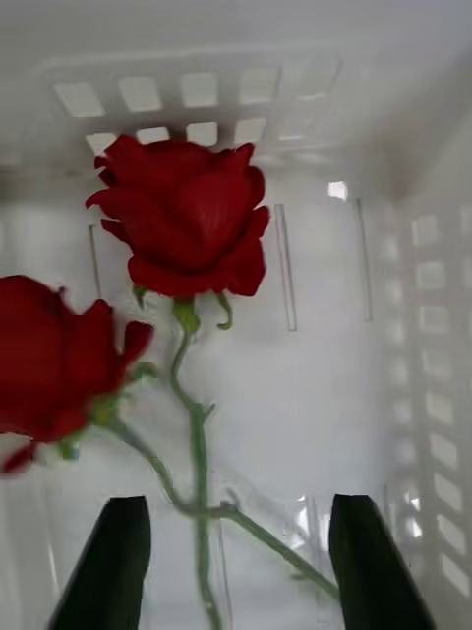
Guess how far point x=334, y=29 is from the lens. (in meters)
0.133m
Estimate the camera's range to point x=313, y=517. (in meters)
0.239m
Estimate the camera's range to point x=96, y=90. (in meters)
0.151m
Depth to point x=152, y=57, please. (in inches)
5.4in
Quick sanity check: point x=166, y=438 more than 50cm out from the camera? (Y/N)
N
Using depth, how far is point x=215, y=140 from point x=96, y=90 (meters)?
0.069m
